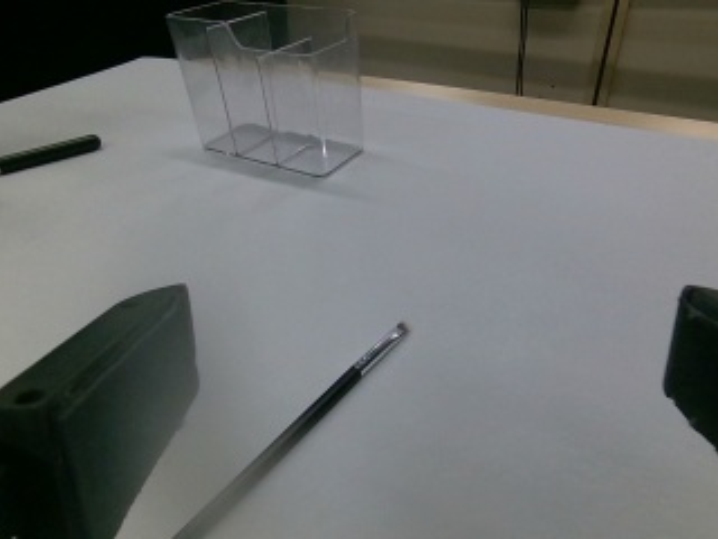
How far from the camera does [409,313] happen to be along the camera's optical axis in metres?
0.235

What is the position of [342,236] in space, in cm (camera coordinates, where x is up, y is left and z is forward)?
(1.9, 1.0, 29.2)

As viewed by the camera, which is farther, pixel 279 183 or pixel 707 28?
pixel 707 28

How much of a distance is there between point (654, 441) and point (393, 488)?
96mm

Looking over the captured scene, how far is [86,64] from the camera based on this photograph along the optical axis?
0.905 meters

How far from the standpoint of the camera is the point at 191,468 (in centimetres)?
18.0

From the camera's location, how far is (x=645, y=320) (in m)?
0.218

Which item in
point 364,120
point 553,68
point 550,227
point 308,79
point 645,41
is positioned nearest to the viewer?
point 550,227

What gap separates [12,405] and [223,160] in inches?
13.94

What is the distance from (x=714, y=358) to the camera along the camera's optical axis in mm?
72

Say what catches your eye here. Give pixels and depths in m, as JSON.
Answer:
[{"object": "thick brush", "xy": [7, 162], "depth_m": 0.390}, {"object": "thin brush", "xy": [315, 414], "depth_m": 0.193}, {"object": "organizer", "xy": [268, 90], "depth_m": 0.331}]

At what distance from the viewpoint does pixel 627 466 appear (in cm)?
16.5

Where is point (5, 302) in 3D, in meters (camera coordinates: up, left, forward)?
(-0.017, 0.185, 0.265)

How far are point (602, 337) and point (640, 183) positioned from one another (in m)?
0.160

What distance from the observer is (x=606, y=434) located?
0.175 metres

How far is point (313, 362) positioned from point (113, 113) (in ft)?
1.332

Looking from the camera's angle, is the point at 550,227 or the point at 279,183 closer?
the point at 550,227

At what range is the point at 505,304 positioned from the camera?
234mm
